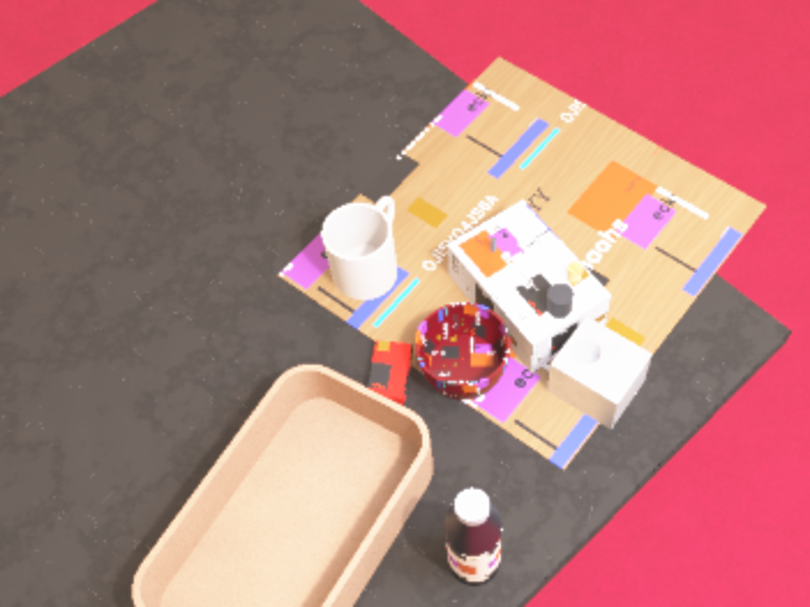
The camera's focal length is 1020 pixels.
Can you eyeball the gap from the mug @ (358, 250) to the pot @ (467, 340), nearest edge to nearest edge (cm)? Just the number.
8.4
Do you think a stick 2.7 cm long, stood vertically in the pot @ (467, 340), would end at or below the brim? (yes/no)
yes
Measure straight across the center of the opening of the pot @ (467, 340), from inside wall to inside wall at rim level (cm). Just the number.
9.7
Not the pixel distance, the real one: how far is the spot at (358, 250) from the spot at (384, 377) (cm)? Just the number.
18.1
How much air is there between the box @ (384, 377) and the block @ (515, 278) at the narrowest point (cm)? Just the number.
9.1
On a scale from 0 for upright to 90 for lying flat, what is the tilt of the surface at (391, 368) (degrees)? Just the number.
90
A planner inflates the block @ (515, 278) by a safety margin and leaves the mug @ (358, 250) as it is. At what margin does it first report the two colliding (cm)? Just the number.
6.2
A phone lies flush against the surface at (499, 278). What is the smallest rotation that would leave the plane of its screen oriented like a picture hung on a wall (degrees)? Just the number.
90
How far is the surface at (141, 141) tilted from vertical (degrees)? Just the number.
90
